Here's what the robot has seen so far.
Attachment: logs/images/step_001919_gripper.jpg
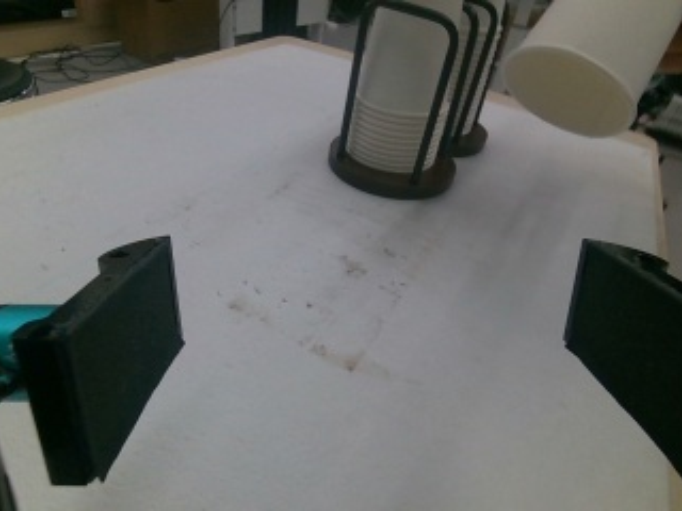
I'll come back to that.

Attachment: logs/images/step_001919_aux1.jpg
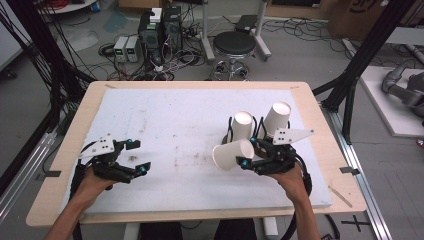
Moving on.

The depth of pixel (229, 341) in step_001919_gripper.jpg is two hundred twenty-six millimetres.
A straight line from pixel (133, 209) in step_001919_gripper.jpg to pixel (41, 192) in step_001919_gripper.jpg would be sixty-four millimetres long.
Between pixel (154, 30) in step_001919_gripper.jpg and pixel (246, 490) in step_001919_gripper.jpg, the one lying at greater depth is pixel (154, 30) in step_001919_gripper.jpg.
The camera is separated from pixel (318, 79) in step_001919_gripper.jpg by five hundred fifty-eight millimetres.
